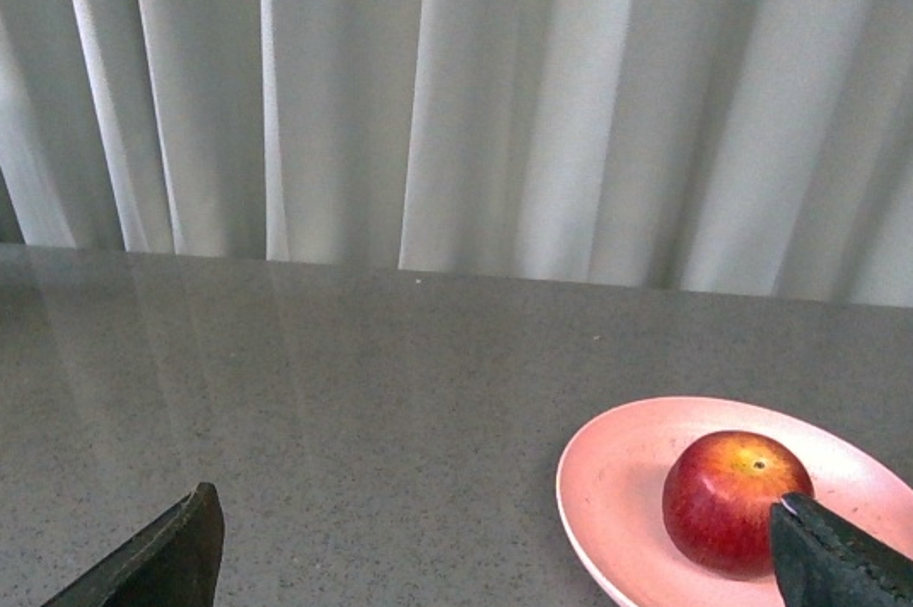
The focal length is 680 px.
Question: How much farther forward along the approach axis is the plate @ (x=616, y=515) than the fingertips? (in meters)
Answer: 0.246 meters.

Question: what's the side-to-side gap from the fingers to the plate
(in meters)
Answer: Right 0.111 meters.

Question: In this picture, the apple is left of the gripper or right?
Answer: Right.

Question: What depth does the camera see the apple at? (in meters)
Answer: 0.355 meters.

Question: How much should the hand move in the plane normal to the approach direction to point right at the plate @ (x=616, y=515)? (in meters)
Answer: Right 0.111 meters and down 0.224 meters.

